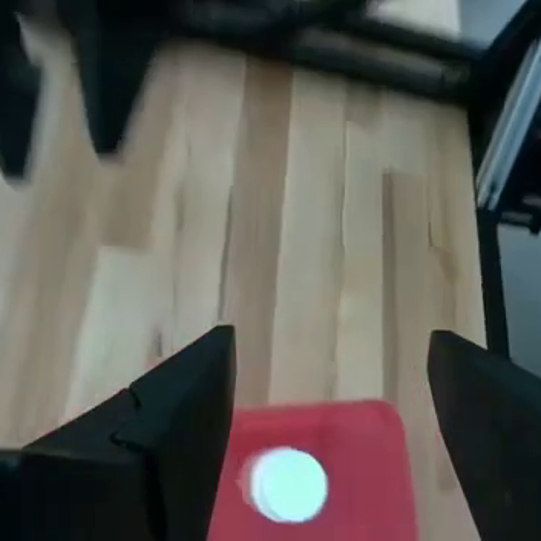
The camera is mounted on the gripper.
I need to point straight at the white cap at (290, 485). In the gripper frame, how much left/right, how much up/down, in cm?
Move 1.3 cm to the left and 14.8 cm down.

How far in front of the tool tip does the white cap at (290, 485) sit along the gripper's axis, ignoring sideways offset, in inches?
About 4.6 in.

